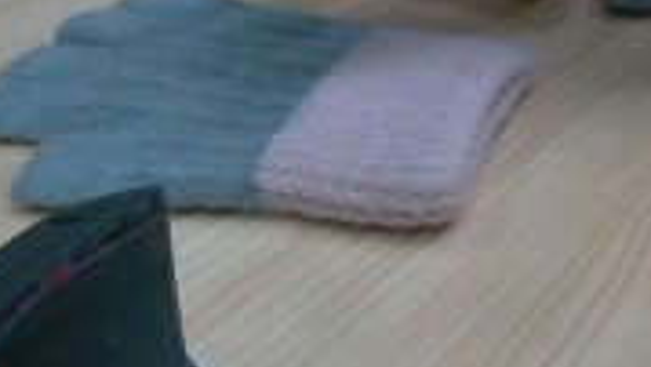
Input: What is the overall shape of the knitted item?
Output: It is flat and shaped like a hand, with separate rounded finger sections.
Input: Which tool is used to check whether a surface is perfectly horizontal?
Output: A spirit level
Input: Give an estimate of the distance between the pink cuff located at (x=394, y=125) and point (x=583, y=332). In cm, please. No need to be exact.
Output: 8
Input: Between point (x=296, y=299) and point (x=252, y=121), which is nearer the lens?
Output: point (x=296, y=299)
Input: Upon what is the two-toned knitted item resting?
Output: A light wood-grain surface
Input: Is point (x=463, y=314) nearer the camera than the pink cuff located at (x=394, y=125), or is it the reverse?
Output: point (x=463, y=314)
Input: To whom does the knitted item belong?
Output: The owner of the knitted item cannot be determined from the photograph.
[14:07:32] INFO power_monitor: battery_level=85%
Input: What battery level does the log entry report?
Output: The log entry reports a battery level of 85%.
